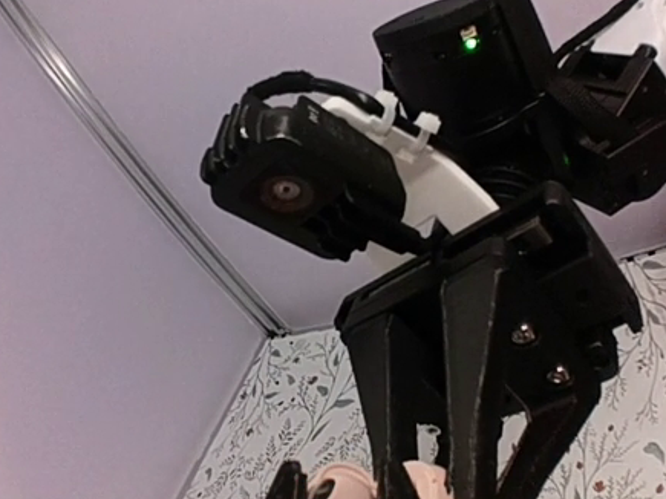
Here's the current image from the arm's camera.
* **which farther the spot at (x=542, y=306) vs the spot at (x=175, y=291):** The spot at (x=175, y=291)
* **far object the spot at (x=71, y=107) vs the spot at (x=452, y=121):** The spot at (x=71, y=107)
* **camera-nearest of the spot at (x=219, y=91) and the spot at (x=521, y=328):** The spot at (x=521, y=328)
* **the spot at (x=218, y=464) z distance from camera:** 73.2 centimeters
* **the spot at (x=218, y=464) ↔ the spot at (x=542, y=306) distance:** 70.1 centimeters
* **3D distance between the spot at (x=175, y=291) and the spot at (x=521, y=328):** 77.5 centimeters
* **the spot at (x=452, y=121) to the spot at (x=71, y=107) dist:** 75.3 centimeters
